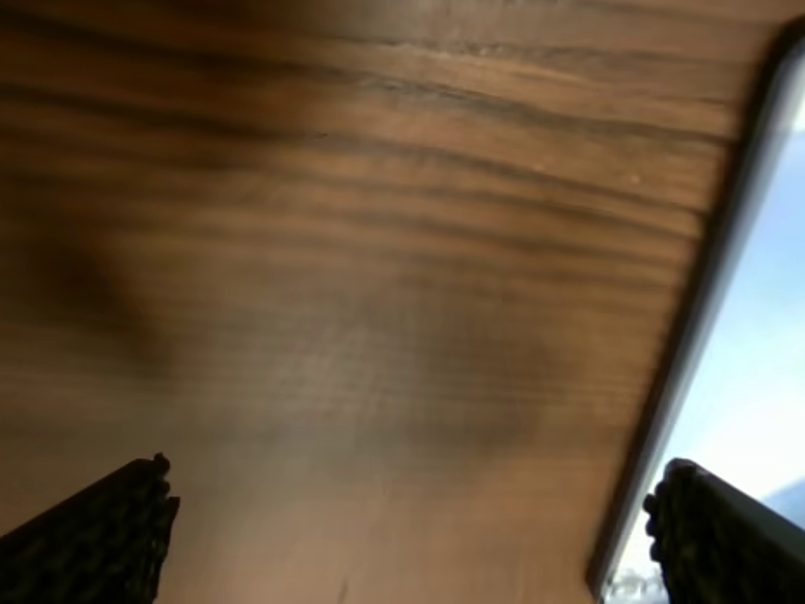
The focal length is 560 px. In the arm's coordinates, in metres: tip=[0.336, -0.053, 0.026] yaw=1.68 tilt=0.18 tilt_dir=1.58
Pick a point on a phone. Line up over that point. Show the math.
Phone: pixel (797, 397)
Spot straight below the gripper: (361, 374)
Error right in the image ≈ 0.110 m
Error up in the image ≈ -0.014 m
Image right, in the arm's axes = (cos(yaw), sin(yaw)) = (cos(1.68), sin(1.68)) = (-0.109, 0.994)
Image up, in the arm's axes = (-sin(yaw), cos(yaw)) = (-0.994, -0.109)
Move = error right * image right + error up * image up = 0.110 * (-0.109, 0.994) + (-0.014) * (-0.994, -0.109) = (0.002, 0.111) m
Goal = tip + move = (0.336, -0.053) + (0.002, 0.111) = (0.338, 0.058) m
Distance to move = sqrt(0.002^2 + 0.111^2) = 0.111 m
Lined up before moving (within 0.02 m)? 0.111 >= 0.02, so no
